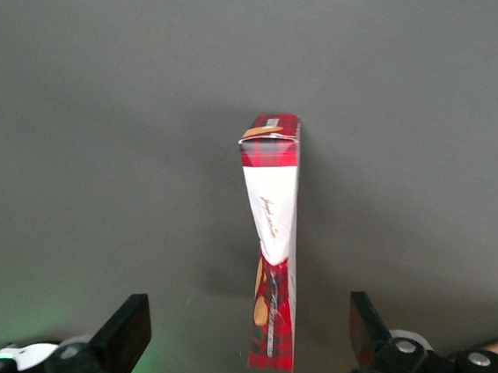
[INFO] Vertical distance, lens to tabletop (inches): 12.8
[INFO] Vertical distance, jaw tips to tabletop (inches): 7.5
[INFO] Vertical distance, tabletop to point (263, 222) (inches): 4.2
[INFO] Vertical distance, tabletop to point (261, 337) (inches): 3.7
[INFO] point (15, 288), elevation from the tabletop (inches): 0.0
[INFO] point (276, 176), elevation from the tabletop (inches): 4.2
